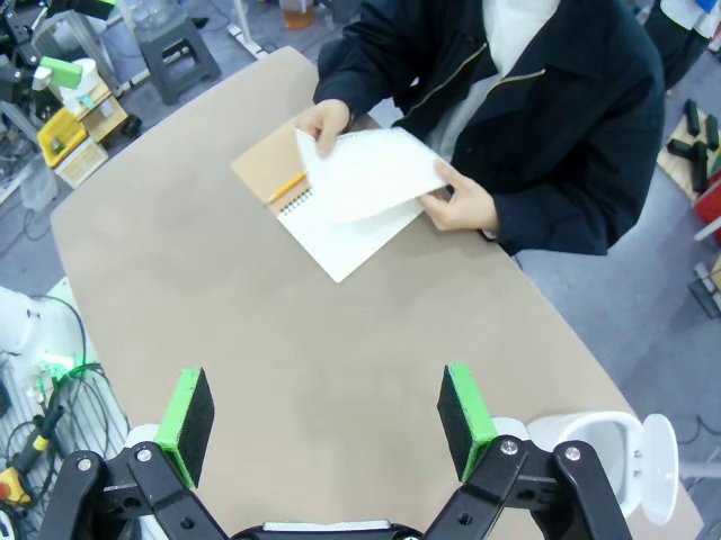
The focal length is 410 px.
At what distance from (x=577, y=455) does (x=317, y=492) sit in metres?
0.47

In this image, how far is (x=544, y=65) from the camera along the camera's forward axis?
0.44 metres

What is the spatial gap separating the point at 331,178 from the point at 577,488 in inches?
20.10

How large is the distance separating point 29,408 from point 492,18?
1083mm

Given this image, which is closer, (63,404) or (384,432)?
(384,432)

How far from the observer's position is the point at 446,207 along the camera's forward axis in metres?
0.53

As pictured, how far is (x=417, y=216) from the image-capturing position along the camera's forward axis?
1.963ft

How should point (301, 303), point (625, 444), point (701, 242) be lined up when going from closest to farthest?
point (625, 444), point (301, 303), point (701, 242)

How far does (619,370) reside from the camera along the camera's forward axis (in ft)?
4.44

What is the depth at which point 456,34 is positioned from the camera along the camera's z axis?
51.9cm

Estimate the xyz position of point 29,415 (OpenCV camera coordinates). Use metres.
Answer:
(-0.685, 0.281, 0.610)

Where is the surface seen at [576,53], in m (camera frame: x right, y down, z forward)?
(0.264, -0.279, 0.400)

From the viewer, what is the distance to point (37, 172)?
66.99 inches

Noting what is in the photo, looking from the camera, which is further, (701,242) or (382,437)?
(701,242)

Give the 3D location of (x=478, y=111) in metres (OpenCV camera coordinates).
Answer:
(0.171, -0.246, 0.550)

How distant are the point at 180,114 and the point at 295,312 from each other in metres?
0.46

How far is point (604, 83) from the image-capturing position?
399 millimetres

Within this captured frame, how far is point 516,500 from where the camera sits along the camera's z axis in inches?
3.49

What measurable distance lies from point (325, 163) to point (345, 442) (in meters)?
0.38

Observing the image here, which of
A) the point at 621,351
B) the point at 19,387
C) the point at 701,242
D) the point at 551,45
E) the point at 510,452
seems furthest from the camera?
the point at 701,242

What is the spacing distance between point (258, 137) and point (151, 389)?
17.45 inches

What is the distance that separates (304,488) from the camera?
485 mm

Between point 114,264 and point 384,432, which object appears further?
point 114,264
